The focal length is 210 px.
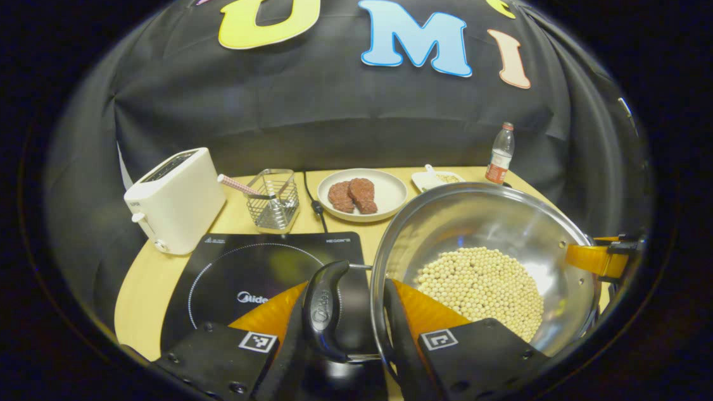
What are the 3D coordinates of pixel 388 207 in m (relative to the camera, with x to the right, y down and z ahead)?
(0.072, 0.019, 0.450)

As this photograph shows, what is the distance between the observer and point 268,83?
16.49 inches

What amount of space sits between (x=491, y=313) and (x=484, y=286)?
0.042m

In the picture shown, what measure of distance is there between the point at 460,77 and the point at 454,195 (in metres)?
0.543

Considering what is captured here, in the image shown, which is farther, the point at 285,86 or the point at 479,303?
the point at 285,86

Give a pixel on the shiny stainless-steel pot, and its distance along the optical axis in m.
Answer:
[484,218], 0.237 m

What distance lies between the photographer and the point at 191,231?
30.2cm

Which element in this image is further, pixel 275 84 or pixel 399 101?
pixel 399 101

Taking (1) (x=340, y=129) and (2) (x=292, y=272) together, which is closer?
(2) (x=292, y=272)

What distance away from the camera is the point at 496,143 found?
1.504 feet

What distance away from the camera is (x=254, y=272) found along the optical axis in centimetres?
23.4

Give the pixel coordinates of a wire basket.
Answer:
(272, 199)

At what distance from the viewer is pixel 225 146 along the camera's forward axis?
1.624 ft

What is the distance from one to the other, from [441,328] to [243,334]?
94 mm

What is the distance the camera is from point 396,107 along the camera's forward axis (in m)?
0.513

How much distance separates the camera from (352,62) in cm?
42.4

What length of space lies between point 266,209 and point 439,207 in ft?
0.955

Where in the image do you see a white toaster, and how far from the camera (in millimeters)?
[175, 199], 260 millimeters

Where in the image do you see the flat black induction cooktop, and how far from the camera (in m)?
[244,269], 0.238 m

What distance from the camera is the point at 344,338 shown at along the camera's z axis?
167 mm

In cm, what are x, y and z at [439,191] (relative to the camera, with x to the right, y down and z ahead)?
(9.3, -1.1, 21.3)
